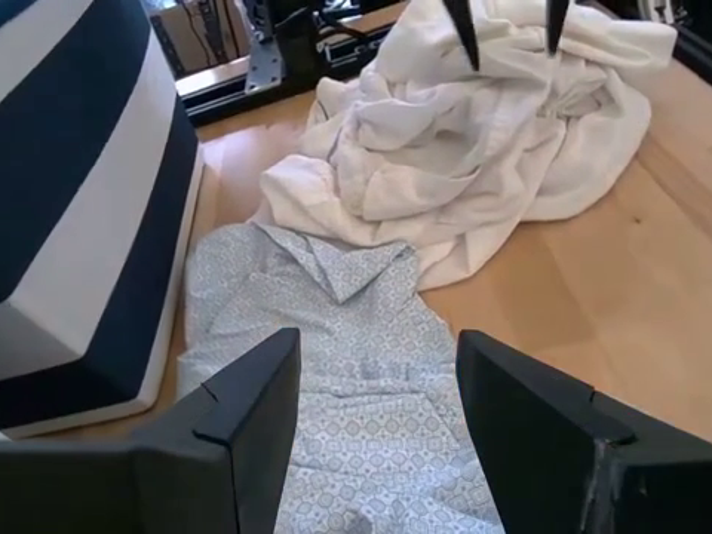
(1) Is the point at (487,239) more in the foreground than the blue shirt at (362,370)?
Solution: No
